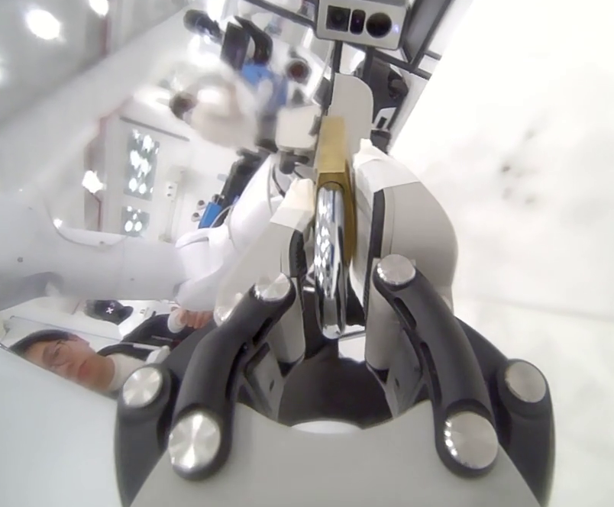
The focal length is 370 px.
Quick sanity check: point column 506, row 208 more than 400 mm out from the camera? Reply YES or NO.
NO
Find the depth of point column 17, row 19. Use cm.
334.1 cm
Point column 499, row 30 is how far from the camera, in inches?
13.4 in
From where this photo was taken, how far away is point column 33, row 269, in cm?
42.7 cm
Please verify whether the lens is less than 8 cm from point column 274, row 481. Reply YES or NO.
YES
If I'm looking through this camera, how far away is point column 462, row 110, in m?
0.379 m
